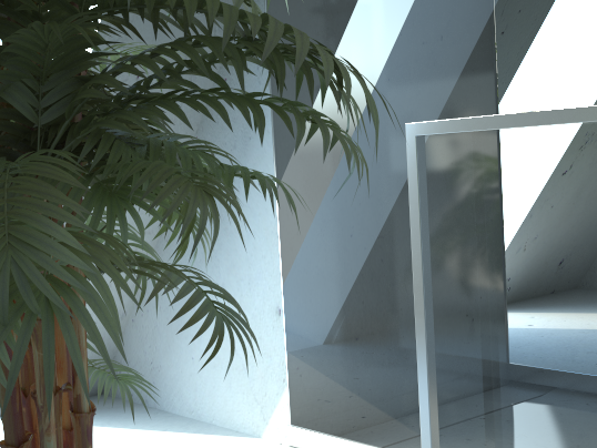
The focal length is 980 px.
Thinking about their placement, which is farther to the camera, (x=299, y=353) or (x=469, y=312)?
(x=299, y=353)

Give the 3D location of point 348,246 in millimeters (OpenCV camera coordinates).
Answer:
(127, 58, 2521)

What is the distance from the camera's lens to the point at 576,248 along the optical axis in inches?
80.6

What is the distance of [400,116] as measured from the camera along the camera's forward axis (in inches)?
92.9

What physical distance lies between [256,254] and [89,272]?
1.90 meters

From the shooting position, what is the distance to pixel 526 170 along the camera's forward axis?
83.4 inches

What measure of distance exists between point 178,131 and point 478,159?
1.03m

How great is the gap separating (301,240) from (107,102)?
155 centimetres

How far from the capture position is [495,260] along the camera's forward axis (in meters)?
2.20

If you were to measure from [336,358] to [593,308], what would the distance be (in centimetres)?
76

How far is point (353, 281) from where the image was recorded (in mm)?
2519

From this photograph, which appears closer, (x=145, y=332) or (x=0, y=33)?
(x=0, y=33)

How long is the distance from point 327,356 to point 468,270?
53 cm

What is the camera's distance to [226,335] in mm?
2928

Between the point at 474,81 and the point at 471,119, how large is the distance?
0.18 meters

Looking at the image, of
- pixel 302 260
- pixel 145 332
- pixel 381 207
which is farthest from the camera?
pixel 145 332

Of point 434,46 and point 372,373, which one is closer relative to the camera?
point 434,46

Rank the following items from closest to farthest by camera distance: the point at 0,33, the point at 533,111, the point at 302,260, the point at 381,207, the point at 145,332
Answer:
1. the point at 0,33
2. the point at 533,111
3. the point at 381,207
4. the point at 302,260
5. the point at 145,332

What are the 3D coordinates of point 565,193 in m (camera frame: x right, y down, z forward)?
(0.54, -0.06, 2.05)

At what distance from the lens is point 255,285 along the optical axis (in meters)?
2.81

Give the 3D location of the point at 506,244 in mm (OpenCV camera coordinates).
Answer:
(447, 45, 2171)

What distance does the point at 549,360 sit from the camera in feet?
6.94

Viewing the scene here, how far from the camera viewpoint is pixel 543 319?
2.12m
